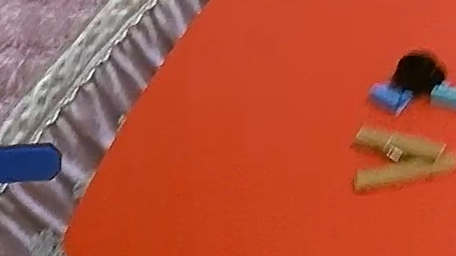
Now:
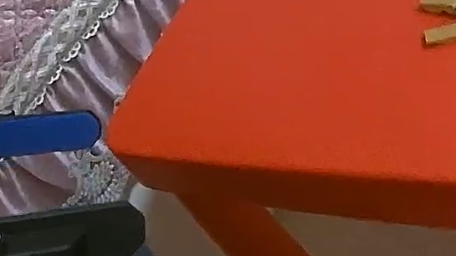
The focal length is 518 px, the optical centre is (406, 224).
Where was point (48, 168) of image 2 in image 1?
[11, 249]
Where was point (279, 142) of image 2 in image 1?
out of view
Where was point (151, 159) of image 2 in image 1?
out of view
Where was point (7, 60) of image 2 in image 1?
out of view
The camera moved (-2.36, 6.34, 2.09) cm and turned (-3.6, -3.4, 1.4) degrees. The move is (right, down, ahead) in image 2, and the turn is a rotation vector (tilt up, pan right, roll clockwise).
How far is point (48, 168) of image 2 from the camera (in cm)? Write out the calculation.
In image 1: (11, 249)
Lens distortion: too large to triangulate
Estimated depth ≈ 41.1 cm
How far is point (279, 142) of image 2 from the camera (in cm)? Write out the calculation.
In image 1: out of view, so can't triangulate
Estimated depth ≈ 27.7 cm
